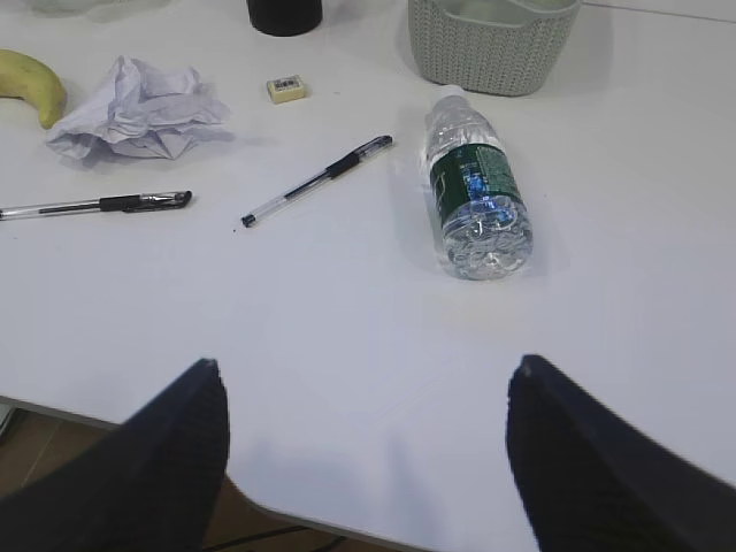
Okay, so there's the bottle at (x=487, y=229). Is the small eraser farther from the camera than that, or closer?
farther
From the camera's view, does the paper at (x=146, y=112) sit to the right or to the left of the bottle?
left
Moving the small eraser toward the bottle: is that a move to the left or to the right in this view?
right
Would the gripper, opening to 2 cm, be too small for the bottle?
yes
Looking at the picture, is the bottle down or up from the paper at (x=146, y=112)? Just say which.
down
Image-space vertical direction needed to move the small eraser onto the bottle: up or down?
down
